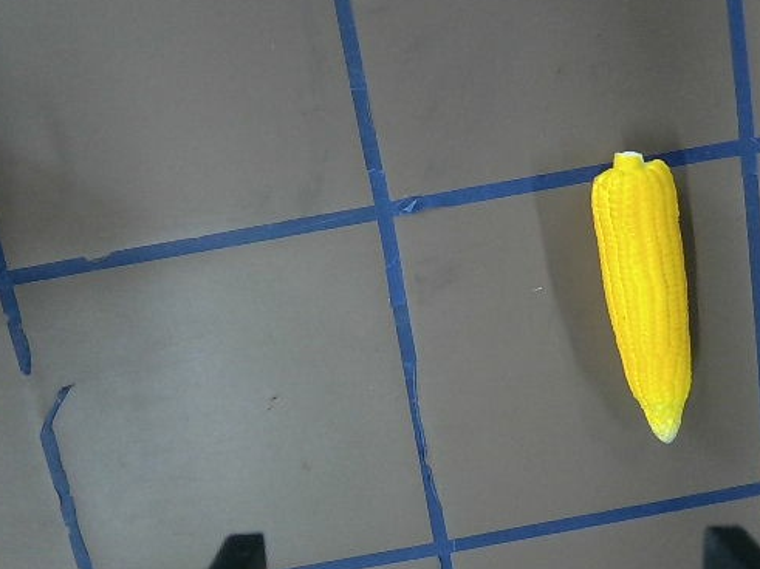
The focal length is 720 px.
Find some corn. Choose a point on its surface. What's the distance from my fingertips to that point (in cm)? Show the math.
Where the fingertips would meet: pixel (480, 546), depth ≈ 16.0 cm
Corn: pixel (635, 207), depth ≈ 42.3 cm
Forward = object depth − fingertip depth = 42.3 − 16.0 = 26.3 cm
Right of the fingertips ≈ 11.1 cm
Down from the fingertips ≈ -10.5 cm
Distance = √(forward² + right² + down²) = √(26.3² + 11.1² + (-10.5)²) = 30.4 cm
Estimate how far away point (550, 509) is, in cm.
51.0
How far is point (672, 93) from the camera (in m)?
0.46
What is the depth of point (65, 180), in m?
0.45
